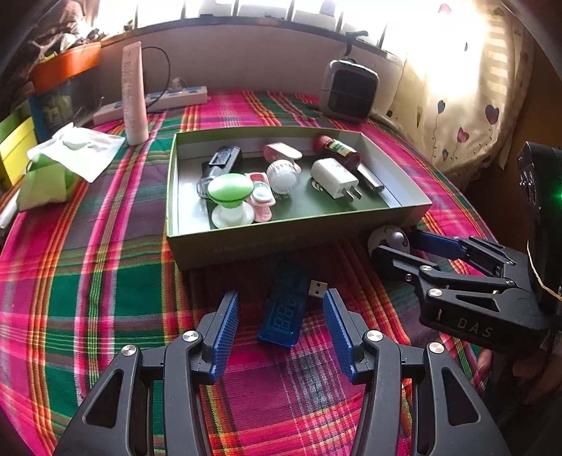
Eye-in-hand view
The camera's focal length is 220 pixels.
- In this picture, how far from the camera is the blue USB meter? Answer in a sentence.
- From the lens, the blue USB meter is about 113 millimetres away.
- For a 50 millimetres opening, is the blue USB meter narrow enough? True or false?
- True.
- What is the Euclidean distance between the shallow green-lined box at (307,219) and the blue USB meter at (281,323)? Answer in a sentence.
- Taking depth into account, the shallow green-lined box at (307,219) and the blue USB meter at (281,323) are 64 millimetres apart.
- what depth is the white tube at (139,136) at
Answer in a sentence.
- The camera sees the white tube at (139,136) at a depth of 225 millimetres.
- what depth is the shallow green-lined box at
Answer in a sentence.
- The camera is separated from the shallow green-lined box by 132 millimetres.
